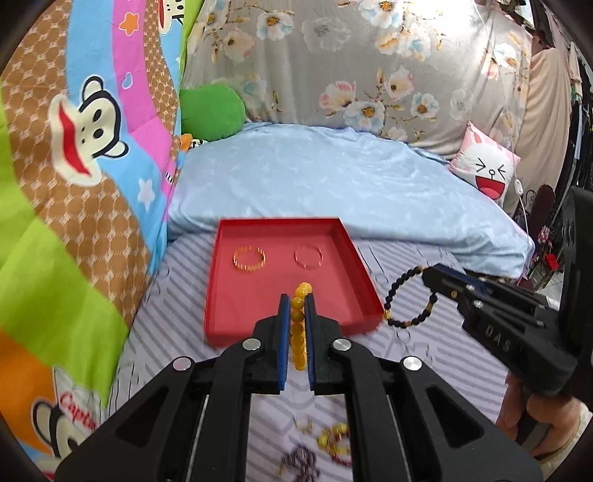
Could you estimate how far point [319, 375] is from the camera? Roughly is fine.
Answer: Roughly 0.06 m.
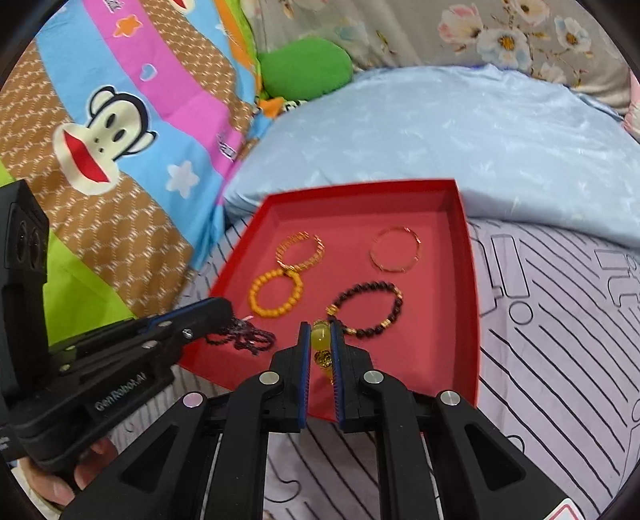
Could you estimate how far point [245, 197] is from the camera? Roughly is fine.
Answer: Roughly 0.39 m.
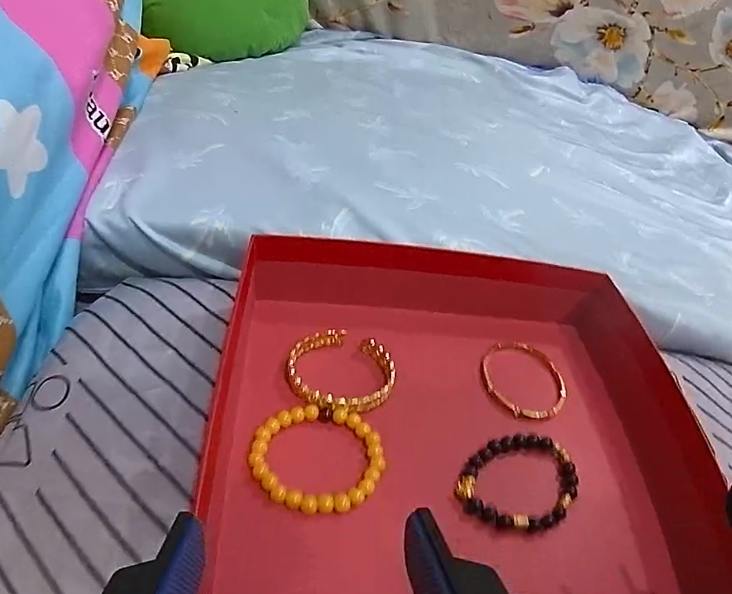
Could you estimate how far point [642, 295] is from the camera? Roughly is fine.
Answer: Roughly 0.35 m.
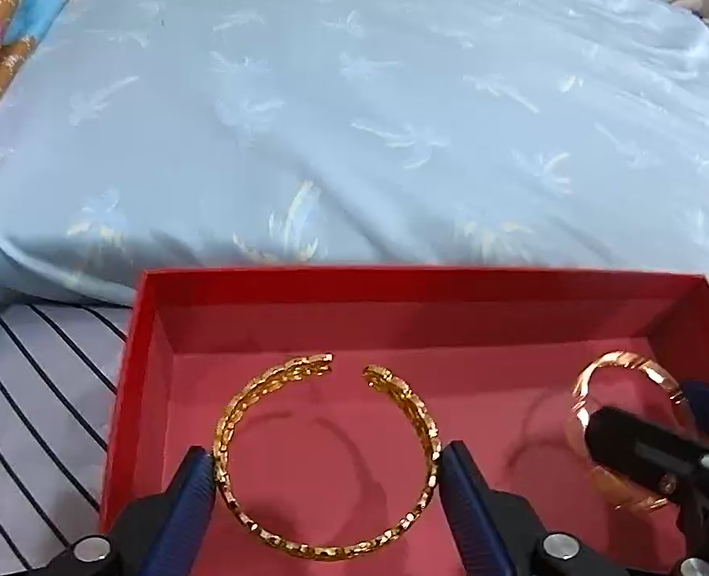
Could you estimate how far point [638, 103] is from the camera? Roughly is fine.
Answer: Roughly 0.34 m.
